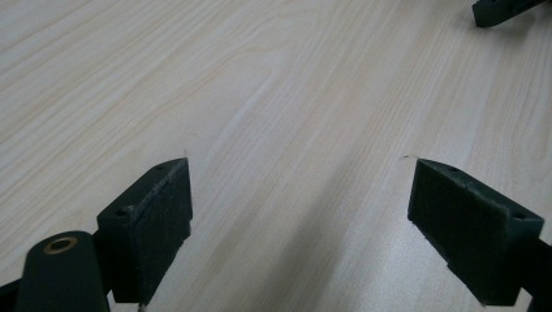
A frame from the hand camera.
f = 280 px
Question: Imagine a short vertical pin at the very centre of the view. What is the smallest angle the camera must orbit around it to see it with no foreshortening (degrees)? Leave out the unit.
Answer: 64

